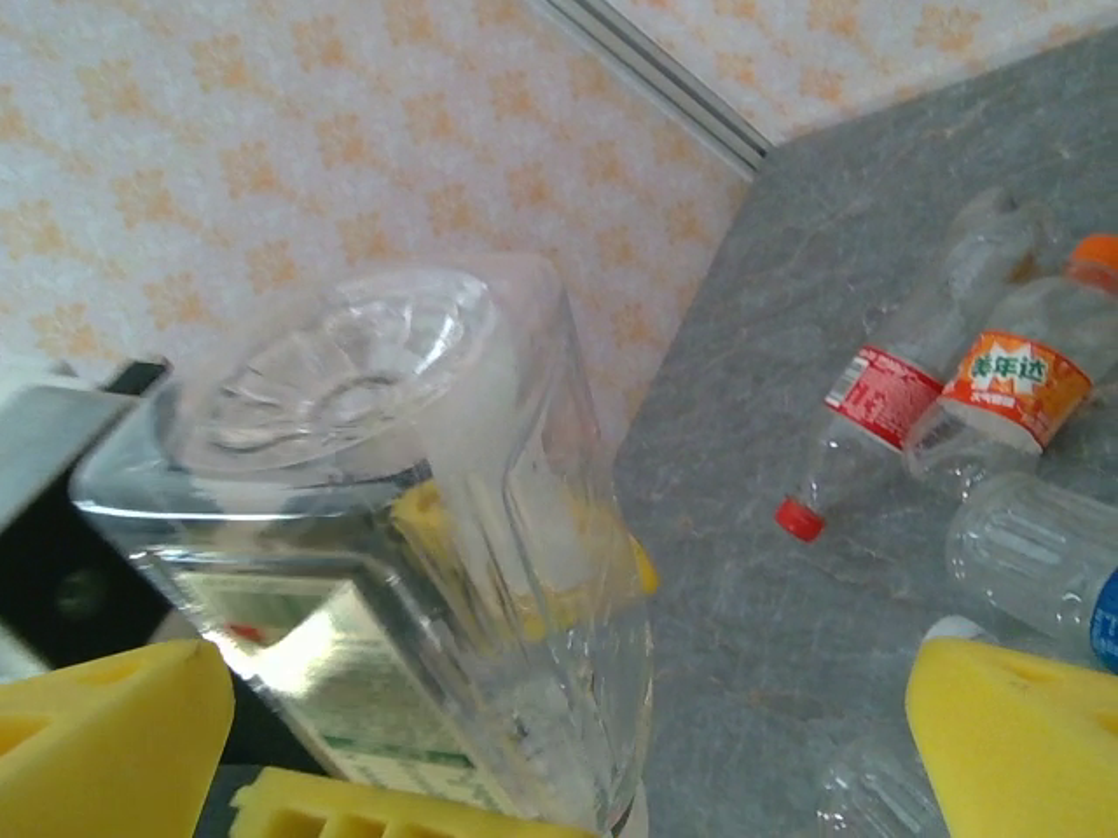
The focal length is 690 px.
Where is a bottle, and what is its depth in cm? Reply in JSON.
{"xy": [1045, 344], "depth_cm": 33.9}
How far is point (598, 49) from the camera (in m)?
0.75
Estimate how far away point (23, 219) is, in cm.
58.5
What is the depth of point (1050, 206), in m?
0.43
